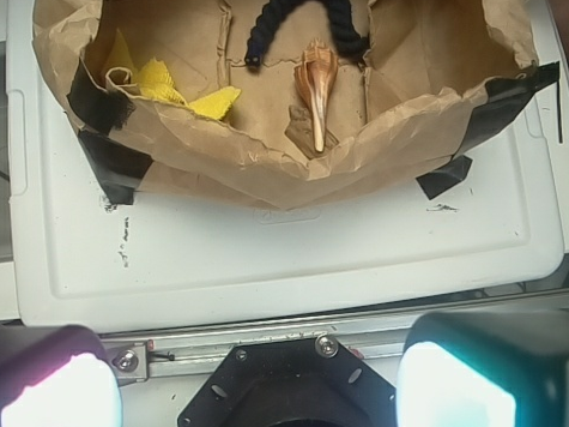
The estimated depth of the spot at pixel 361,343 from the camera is 297 mm.
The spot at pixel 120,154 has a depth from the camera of 214 mm.
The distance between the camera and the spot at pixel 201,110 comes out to 264 mm.
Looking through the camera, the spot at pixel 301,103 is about 298 mm away.
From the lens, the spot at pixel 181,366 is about 285 mm away.
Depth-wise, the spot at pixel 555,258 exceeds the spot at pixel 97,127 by 133 mm.
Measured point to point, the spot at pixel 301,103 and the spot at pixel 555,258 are 233 mm apart.
